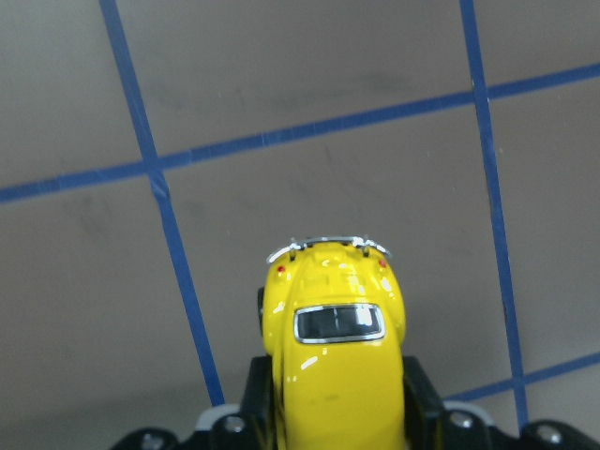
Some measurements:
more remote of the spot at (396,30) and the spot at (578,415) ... the spot at (578,415)
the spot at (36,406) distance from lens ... 12.3 inches
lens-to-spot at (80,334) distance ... 12.1 inches
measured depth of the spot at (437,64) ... 12.2 inches
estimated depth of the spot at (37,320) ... 11.9 inches
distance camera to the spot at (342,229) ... 12.6 inches
